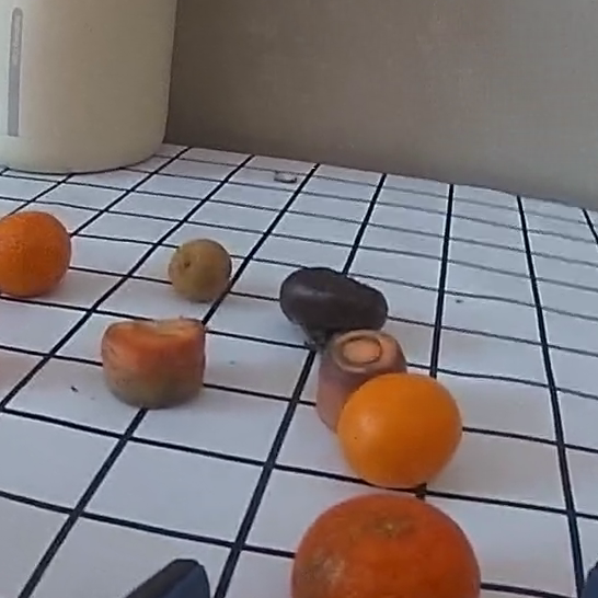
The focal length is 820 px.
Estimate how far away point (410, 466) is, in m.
0.241
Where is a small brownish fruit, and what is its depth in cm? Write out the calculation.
Position in the image: (198, 271)
Edge pixels: (200, 238), (200, 305)
Size in pixels = 305 - 238 = 67 px
True size ~ 2.9 cm
Distance = focal length * true size / size in pixels = 820 * 2.9 / 67 = 35.5 cm
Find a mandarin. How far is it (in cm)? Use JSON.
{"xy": [386, 579], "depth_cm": 17.1}
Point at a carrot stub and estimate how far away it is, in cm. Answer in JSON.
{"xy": [359, 371], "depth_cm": 26.4}
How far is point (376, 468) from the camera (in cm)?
24.3
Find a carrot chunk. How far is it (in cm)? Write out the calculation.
Position in the image: (154, 363)
Edge pixels: (153, 320), (153, 409)
Size in pixels = 409 - 320 = 89 px
True size ~ 3.0 cm
Distance = focal length * true size / size in pixels = 820 * 3.0 / 89 = 27.6 cm
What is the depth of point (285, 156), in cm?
59.4
